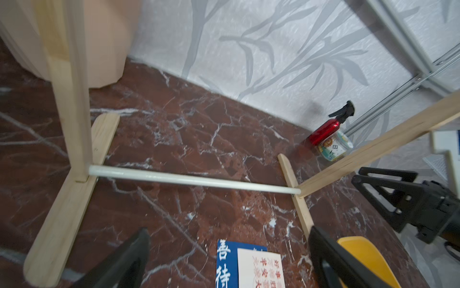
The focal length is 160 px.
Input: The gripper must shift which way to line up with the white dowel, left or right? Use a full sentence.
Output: The side of the gripper that the white dowel is on is the left.
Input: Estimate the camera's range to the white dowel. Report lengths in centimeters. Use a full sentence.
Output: In this image, the depth of the white dowel is roughly 21.6 cm.
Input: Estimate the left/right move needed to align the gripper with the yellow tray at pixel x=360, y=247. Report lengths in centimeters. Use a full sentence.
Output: The arm's lateral step to align the jaws with the yellow tray is 28.5 cm to the right.
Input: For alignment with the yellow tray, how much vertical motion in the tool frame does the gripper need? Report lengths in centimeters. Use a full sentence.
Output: Seen from the wrist camera, the yellow tray sits off the gripper axis vertically, at 25.8 cm down.
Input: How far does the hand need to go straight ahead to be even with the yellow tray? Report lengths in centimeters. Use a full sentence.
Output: The axial distance from the jaws to the yellow tray is 15.3 cm.
